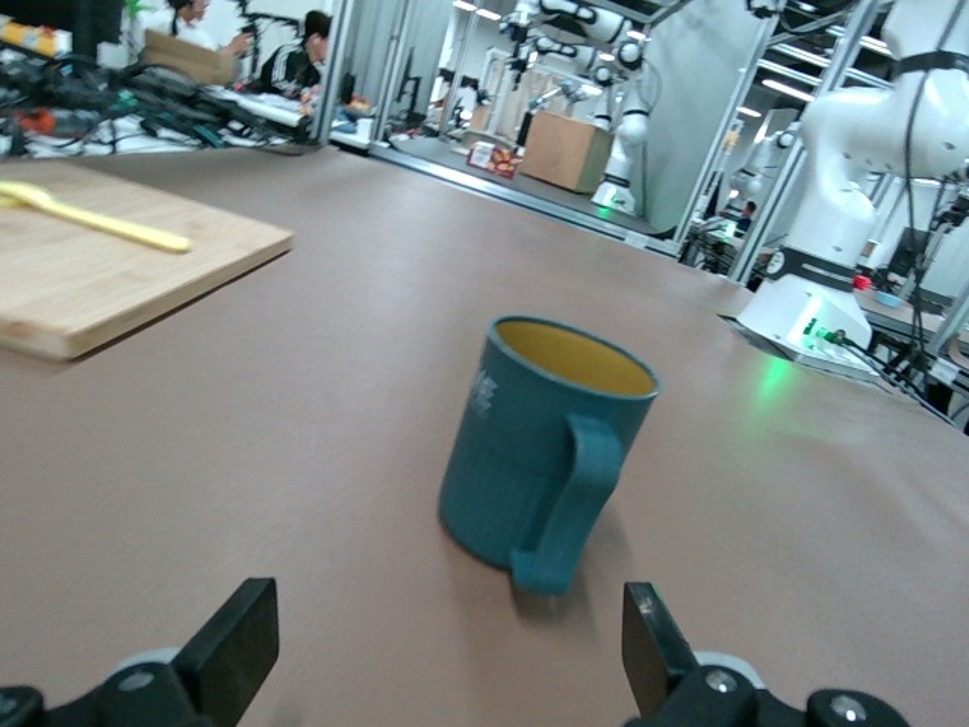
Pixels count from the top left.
Depth aside, aligning with the yellow fork near column 96, row 217 needs a move of 0.289 m left and 0.154 m up.
The yellow fork near column 96, row 217 sits 0.443 m from the camera.
